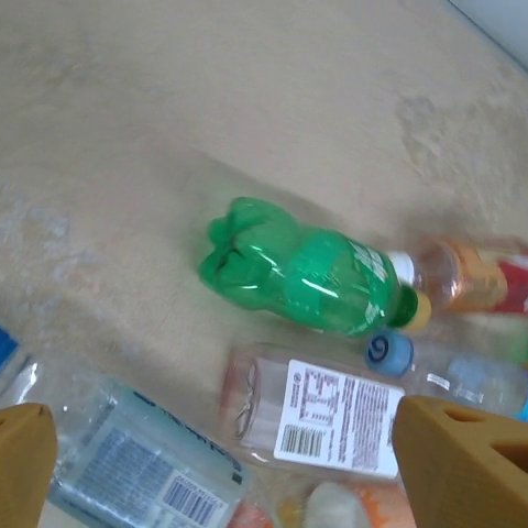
In image terms, the vertical direction the blue-capped bottle at (134,468) must move to reach the green bottle at (307,274) is up.
Relative to the green bottle at (307,274), the blue-capped bottle at (134,468) is on the left in the image.
